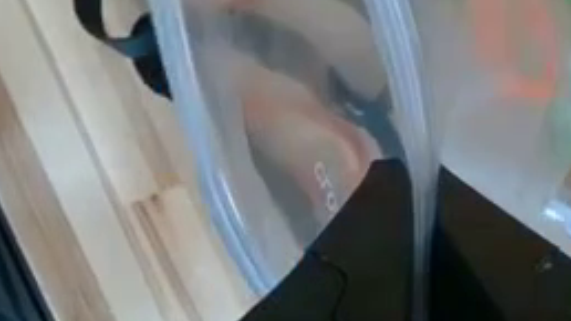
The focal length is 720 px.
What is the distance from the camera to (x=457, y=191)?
0.302 ft

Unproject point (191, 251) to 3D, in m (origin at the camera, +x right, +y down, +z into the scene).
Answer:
(-0.043, 0.041, 0.352)

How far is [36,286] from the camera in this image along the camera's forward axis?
43.3 cm

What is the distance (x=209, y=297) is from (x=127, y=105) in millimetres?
99

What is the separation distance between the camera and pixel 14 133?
1.303 ft

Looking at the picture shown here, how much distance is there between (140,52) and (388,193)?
228mm

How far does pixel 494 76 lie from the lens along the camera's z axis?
236 mm

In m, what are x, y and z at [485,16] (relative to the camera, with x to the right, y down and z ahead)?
(0.067, -0.048, 0.231)

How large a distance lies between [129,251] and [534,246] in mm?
319

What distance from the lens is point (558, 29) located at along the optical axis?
0.221 m

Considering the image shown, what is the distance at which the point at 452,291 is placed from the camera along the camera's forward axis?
0.081m

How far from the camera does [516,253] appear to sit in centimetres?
7.5

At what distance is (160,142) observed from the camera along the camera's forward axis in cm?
34.0

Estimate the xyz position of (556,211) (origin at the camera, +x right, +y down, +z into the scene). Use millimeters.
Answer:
(93, 17, 243)

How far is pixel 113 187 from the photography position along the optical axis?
36.7 cm
